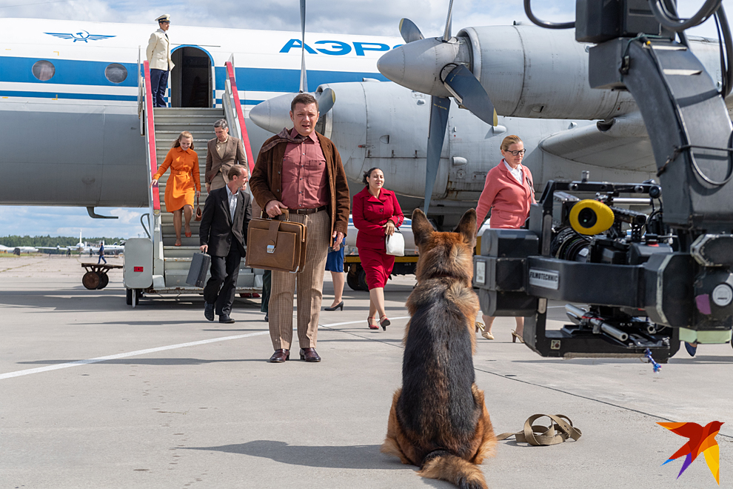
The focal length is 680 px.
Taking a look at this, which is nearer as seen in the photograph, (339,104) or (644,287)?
(644,287)

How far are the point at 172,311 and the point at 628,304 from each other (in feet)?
26.1

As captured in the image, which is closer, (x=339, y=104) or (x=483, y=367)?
(x=483, y=367)

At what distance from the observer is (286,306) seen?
537 centimetres

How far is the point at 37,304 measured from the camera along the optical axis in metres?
10.3

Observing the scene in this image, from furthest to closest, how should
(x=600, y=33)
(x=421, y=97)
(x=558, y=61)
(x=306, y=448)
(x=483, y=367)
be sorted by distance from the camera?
(x=421, y=97) → (x=558, y=61) → (x=483, y=367) → (x=306, y=448) → (x=600, y=33)

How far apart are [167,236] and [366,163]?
3386 millimetres

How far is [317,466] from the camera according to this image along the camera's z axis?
2.83 m

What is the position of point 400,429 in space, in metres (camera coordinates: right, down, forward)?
(0.14, 0.76, 2.80)

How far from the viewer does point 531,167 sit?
39.5ft

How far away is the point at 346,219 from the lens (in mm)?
5559

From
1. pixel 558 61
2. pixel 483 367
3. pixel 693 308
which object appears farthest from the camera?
pixel 558 61

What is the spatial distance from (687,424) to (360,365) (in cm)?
291

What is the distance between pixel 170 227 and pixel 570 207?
8861 mm

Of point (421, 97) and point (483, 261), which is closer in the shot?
point (483, 261)

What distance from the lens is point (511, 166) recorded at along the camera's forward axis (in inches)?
248

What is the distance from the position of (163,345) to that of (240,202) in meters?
2.40

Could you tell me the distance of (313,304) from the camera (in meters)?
5.44

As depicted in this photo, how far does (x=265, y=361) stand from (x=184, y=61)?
1259 cm

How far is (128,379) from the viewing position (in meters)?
4.55

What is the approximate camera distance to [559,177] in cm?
1224

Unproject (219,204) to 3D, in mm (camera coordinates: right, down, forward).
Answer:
(-1714, -462, 7891)

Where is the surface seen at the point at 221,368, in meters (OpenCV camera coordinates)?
(-1.09, 0.93, 5.05)
